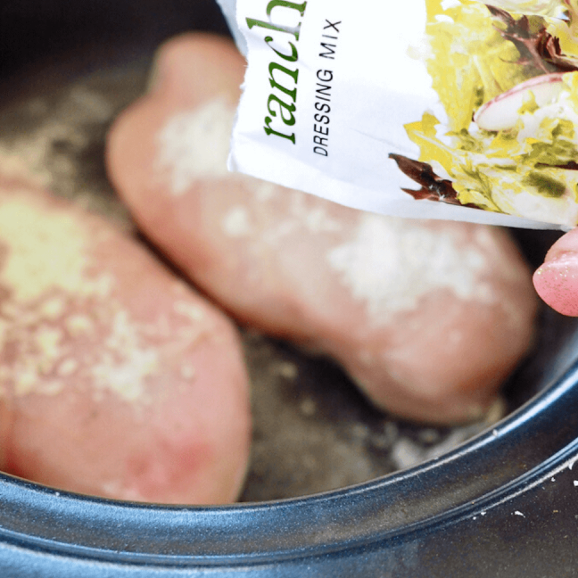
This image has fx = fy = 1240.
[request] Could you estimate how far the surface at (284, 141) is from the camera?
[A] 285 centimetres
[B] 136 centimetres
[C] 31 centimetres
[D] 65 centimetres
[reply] C
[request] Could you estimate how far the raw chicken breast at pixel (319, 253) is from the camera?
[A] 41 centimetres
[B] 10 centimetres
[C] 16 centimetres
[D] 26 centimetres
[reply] A
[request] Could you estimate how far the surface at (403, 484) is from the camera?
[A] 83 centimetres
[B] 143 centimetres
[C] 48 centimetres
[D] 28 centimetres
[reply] D
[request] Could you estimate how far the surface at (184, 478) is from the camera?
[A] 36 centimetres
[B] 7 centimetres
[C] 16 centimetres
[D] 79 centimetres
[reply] A
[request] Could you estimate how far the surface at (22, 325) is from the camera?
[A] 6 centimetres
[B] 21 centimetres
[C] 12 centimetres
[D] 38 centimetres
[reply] D
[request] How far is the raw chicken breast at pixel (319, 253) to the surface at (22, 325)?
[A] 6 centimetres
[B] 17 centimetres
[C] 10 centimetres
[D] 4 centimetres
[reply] C
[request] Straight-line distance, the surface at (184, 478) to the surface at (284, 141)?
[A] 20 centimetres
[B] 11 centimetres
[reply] B
